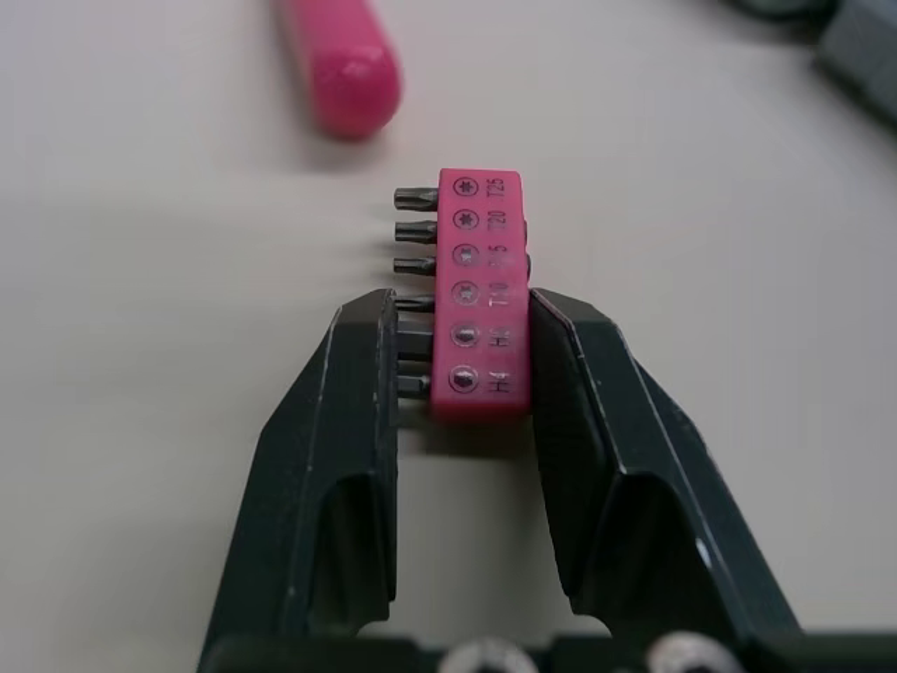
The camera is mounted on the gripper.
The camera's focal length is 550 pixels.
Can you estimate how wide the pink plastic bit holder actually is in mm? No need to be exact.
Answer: 16 mm.
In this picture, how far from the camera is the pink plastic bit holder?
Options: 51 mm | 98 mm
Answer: 98 mm
